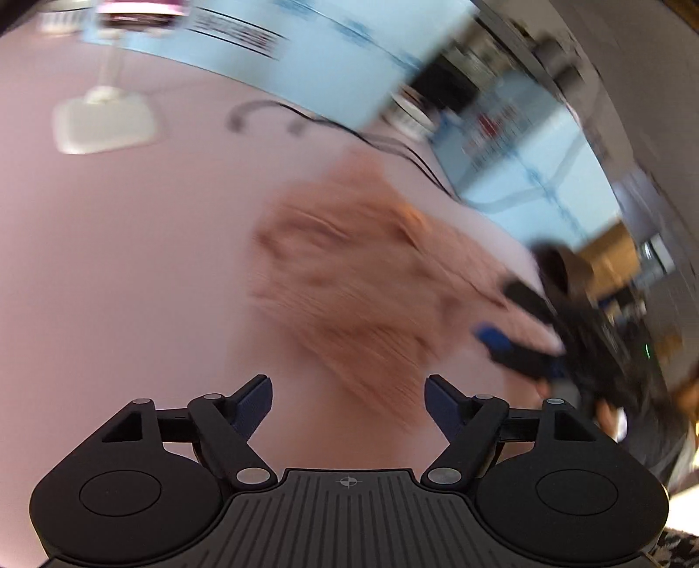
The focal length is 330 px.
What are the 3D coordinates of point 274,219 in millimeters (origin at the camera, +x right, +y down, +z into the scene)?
(-62, -67, 254)

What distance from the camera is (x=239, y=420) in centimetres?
9.9

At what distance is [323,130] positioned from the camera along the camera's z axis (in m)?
0.39

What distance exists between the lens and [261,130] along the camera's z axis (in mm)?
315

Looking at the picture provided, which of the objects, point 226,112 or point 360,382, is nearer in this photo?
point 360,382

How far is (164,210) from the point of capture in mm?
202

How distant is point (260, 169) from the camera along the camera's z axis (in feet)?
0.93

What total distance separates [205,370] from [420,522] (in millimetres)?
159

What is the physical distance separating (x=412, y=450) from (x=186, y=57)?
1.656 feet

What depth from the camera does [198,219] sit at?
8.56 inches

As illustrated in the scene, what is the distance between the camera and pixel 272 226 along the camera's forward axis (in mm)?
249

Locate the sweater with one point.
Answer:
(358, 280)

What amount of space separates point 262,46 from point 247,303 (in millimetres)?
334

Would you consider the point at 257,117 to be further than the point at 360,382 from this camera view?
Yes

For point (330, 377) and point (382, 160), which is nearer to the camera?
point (330, 377)

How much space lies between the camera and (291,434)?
0.608ft

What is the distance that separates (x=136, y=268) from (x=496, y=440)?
207 mm

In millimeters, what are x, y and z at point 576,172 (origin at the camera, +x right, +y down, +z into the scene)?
(439, -251, 483)
